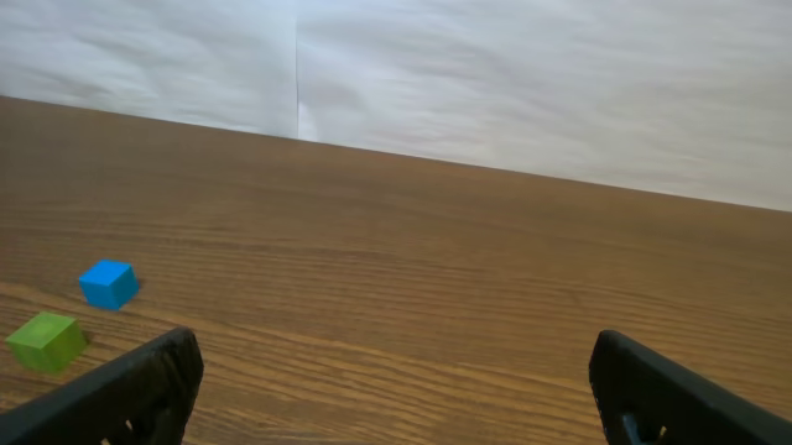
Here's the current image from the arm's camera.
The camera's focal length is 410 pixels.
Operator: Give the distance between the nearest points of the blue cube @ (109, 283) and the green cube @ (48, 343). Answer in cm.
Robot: 3.6 cm
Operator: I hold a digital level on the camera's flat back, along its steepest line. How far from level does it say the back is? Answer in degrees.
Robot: 58°
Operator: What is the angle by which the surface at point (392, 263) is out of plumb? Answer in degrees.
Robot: 90°
